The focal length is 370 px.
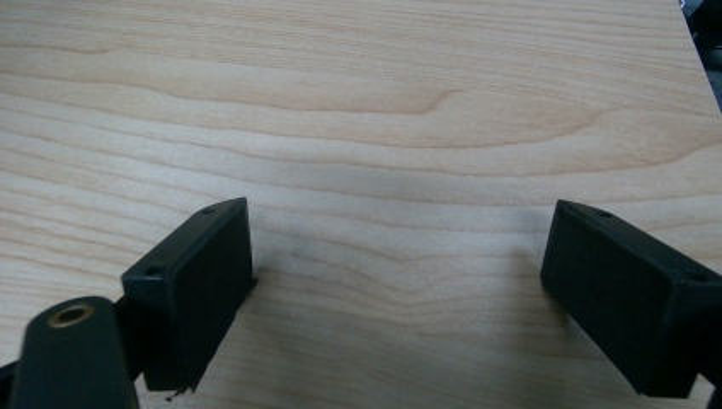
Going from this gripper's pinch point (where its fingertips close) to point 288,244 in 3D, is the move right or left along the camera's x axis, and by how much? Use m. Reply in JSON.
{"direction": "left", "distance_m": 0.029}

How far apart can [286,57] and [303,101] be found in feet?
0.08

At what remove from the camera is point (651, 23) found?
14.9 cm

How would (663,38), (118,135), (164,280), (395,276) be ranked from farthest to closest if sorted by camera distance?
(663,38)
(118,135)
(395,276)
(164,280)

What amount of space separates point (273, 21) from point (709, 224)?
6.53 inches

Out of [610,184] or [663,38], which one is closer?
[610,184]

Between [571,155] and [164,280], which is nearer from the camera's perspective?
[164,280]

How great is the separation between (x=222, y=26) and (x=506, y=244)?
13.7cm

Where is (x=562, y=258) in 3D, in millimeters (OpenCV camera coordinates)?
(45, 12, 82)

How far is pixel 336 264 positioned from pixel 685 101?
0.444 ft

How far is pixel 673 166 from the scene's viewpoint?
11.7 cm

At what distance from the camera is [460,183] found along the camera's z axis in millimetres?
115

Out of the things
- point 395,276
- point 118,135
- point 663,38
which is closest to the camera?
point 395,276

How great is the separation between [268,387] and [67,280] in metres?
0.06

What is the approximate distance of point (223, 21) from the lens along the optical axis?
151 millimetres

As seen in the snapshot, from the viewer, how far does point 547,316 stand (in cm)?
9.6

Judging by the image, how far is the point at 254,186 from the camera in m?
0.11

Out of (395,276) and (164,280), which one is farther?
(395,276)

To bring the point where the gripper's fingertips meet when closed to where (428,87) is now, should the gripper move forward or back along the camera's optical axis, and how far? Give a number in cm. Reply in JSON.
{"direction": "forward", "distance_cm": 2.1}

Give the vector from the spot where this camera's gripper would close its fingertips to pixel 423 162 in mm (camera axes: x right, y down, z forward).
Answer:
(11, -22, 6)

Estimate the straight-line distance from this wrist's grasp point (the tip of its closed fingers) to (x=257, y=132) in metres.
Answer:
0.06

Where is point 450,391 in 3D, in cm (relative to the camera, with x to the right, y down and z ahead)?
(2.2, 4.4, 8.8)

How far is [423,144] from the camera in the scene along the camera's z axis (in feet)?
0.40

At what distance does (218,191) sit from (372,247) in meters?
0.05

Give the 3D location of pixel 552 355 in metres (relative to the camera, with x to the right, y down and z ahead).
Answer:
(0.048, 0.037, 0.091)

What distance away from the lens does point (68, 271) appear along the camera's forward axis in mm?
102

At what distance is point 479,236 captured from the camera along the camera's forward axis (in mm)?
106
